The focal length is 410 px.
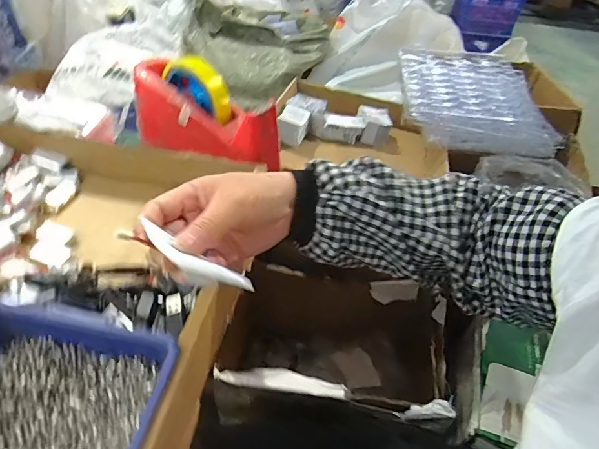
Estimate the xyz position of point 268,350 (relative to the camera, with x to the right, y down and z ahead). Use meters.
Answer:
(-0.077, 0.318, 1.027)

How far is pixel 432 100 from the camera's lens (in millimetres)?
803

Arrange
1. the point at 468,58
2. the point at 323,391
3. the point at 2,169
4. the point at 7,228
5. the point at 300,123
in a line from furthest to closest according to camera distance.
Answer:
the point at 468,58, the point at 300,123, the point at 323,391, the point at 2,169, the point at 7,228

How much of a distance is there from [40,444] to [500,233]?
1.163 feet

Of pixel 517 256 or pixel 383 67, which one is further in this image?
pixel 383 67

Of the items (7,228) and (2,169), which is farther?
(2,169)

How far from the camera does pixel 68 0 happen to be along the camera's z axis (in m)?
1.449

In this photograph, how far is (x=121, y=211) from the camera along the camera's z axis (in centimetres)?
46.0

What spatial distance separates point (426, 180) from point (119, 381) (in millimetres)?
290

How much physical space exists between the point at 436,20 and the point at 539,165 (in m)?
0.664

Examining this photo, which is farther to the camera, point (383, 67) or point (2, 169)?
point (383, 67)

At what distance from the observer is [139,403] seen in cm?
27.5

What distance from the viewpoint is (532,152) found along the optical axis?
2.632 feet

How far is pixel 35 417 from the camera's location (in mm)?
269

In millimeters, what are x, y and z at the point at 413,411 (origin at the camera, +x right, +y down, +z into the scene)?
(192, 316, 688)

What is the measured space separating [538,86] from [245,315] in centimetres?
102.3

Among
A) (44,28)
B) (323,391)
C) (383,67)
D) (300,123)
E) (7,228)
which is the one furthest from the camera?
(44,28)

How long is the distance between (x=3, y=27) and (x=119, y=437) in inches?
66.71

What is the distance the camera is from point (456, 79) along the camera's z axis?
34.56 inches

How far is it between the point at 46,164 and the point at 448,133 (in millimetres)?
650

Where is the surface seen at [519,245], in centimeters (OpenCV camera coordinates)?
(16.4, 1.6, 30.3)

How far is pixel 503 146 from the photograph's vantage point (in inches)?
31.12

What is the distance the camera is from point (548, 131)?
0.793 meters
